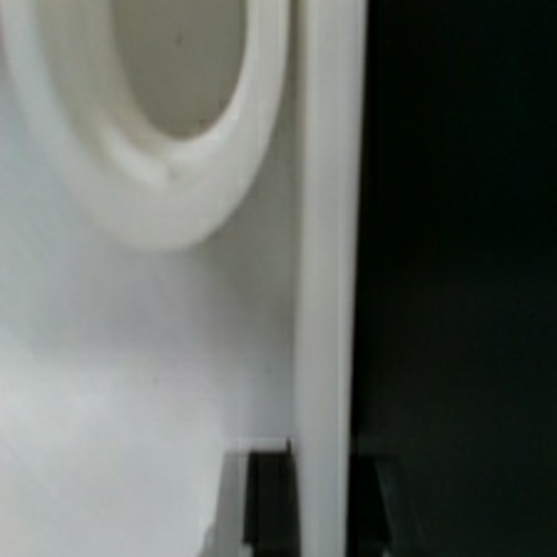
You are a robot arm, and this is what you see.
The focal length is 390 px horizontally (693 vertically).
Pixel 515,530 lies at roughly 111 mm from the camera.
From the lens, pixel 483,523 is about 110 mm away.
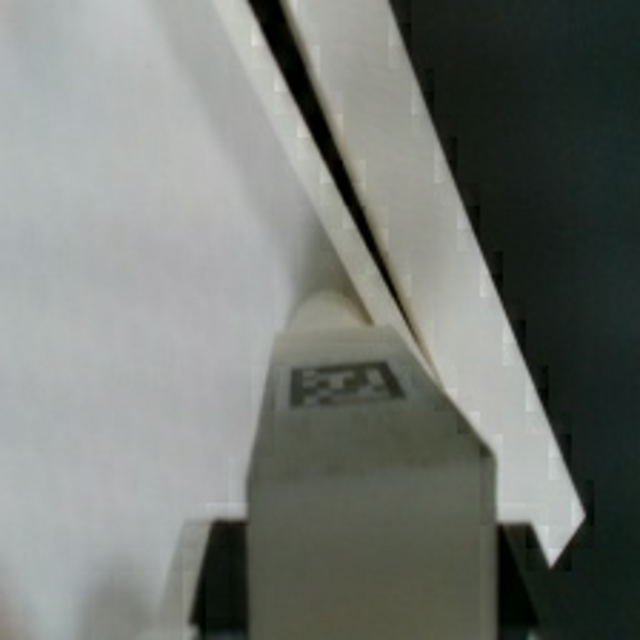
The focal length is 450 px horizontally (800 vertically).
Pixel 115,415 lies at roughly 147 mm from the camera.
From the lens, pixel 607,75 is about 147 mm away.
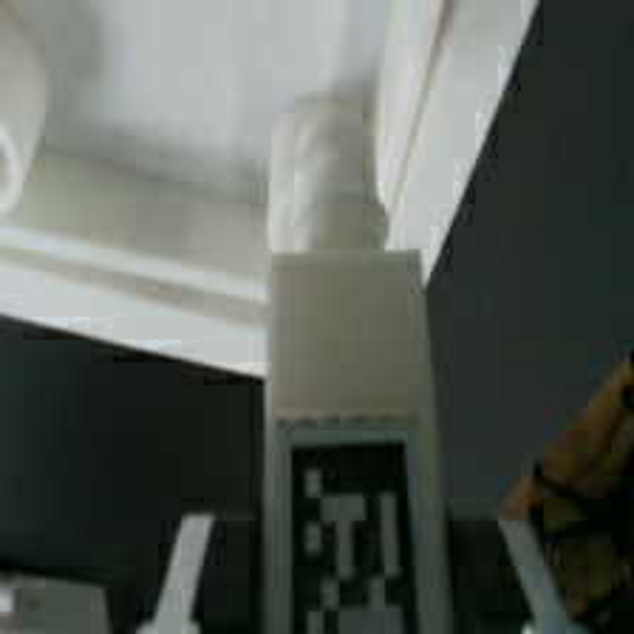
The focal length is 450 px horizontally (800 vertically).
Pixel 77,261 lies at roughly 166 mm from the camera.
From the lens, pixel 253,41 is about 150 mm away.
